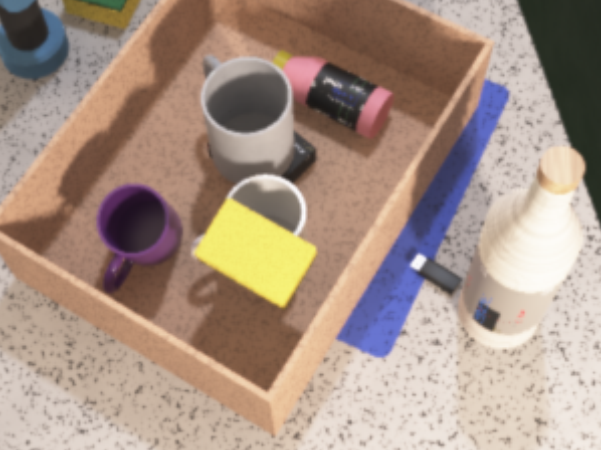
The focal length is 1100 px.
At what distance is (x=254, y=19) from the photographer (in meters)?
1.183

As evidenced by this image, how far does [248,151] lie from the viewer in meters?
1.001

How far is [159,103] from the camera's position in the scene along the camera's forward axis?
1142 mm

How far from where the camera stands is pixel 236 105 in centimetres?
107.6

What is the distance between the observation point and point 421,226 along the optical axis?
1.085 m

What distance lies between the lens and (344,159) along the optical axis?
1.112 metres

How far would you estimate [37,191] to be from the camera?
39.60 inches

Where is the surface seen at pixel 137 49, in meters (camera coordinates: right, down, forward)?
(-0.158, -0.171, 1.049)

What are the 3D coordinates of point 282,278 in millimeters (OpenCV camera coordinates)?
(-16, 45, 936)

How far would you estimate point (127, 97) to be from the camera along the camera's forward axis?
1.082 meters

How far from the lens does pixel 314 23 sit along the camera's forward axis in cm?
116.1
